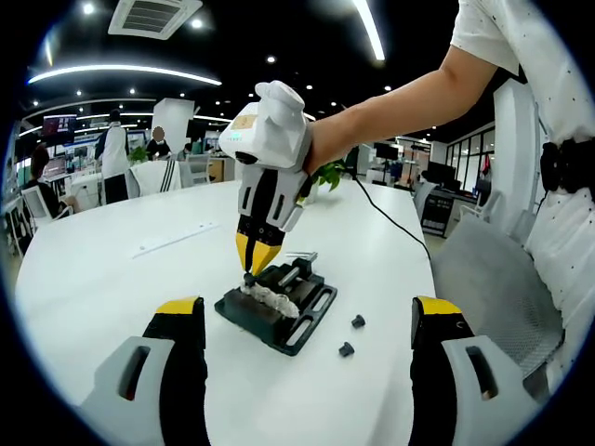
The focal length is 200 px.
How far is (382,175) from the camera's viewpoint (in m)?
4.315

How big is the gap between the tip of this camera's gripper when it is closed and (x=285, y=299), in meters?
0.121

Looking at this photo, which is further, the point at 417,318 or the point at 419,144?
the point at 419,144

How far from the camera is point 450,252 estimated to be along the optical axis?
1.219 ft

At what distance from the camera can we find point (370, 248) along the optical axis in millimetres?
501

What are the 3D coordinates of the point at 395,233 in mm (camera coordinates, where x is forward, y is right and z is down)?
(623, 311, 60)

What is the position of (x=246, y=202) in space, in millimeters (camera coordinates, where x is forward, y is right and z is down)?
(229, -70, -17)

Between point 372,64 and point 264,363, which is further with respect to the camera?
point 372,64

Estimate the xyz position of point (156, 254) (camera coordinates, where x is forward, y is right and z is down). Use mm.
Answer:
(348, -337, 87)

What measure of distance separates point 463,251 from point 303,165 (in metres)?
0.392

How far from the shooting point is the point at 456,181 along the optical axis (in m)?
2.661

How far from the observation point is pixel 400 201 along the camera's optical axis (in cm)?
119.9

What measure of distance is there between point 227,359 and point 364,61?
13.331ft

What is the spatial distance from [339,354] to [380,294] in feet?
0.513

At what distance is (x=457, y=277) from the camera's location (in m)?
0.295

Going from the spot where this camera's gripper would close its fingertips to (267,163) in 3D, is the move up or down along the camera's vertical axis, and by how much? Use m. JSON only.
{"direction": "up", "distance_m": 0.109}

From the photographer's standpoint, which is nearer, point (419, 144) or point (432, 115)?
point (432, 115)

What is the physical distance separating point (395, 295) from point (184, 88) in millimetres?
5892

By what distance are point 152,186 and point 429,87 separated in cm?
118.7

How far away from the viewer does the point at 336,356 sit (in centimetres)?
19.5

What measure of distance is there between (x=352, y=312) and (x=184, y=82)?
5.490 meters

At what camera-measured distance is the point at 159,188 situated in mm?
864

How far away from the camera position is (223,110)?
5.166 metres

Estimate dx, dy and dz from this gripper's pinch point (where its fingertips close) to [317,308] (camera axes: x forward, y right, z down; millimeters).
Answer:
(163, 16, 83)

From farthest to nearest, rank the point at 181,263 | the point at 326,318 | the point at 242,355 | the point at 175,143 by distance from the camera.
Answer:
the point at 175,143, the point at 181,263, the point at 326,318, the point at 242,355

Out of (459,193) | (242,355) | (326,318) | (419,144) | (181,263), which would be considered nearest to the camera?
(242,355)

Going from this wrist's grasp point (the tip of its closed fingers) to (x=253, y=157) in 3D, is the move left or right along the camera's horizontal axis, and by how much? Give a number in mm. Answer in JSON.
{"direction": "left", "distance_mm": 50}
